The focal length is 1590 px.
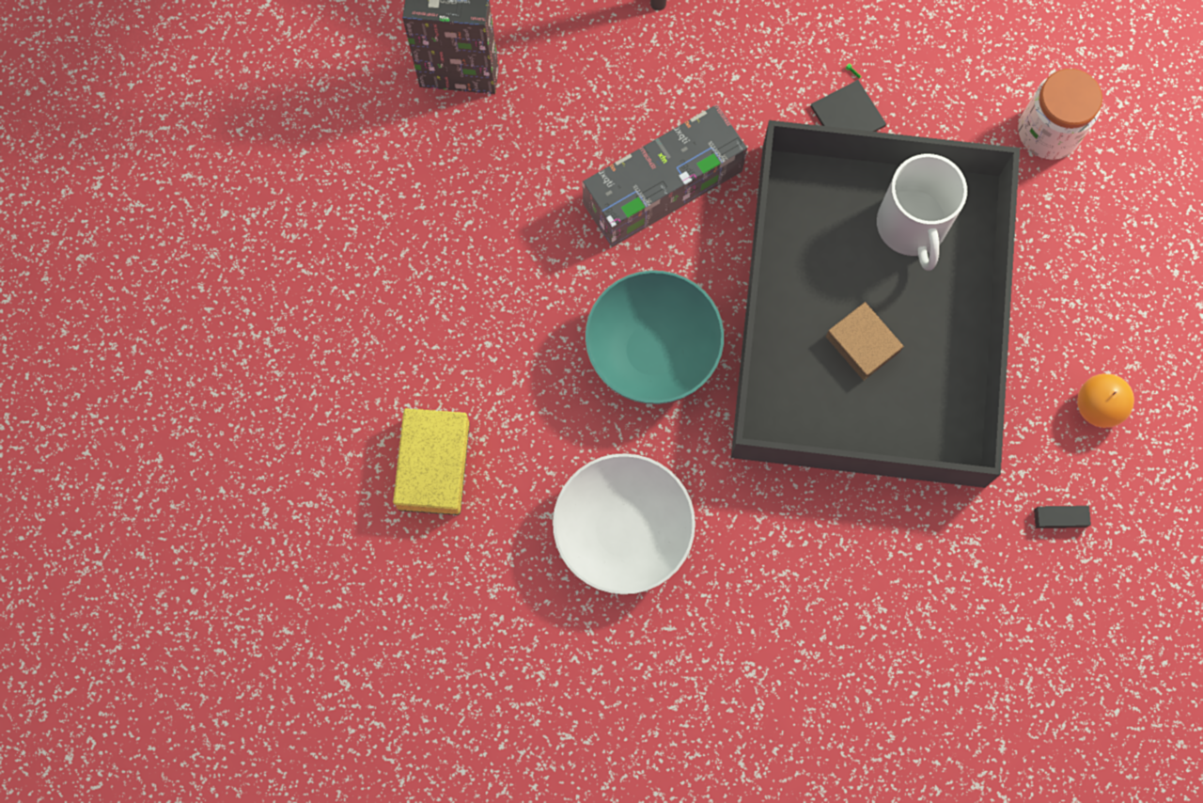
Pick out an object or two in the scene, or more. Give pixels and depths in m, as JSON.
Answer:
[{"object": "block", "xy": [1062, 516], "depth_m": 1.841}, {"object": "box", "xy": [663, 175], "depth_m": 1.889}]

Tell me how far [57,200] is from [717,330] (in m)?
0.826

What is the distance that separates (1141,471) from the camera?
187.3cm

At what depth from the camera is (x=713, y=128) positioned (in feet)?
6.247

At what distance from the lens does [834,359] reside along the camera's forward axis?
1904 millimetres

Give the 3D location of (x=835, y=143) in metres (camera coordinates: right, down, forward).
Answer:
(0.284, -0.312, 1.930)

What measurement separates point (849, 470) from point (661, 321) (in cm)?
28.5

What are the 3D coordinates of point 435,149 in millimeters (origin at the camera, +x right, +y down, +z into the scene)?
(-206, -312, 1976)

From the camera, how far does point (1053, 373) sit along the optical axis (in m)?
1.903

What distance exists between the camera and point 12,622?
182.8cm

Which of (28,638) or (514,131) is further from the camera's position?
(514,131)

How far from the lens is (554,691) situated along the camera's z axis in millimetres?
1808

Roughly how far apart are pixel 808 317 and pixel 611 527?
350 mm

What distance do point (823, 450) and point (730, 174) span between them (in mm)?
377

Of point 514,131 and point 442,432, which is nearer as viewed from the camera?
point 442,432

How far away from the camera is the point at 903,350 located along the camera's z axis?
190.7 centimetres

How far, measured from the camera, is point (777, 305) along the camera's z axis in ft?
6.304
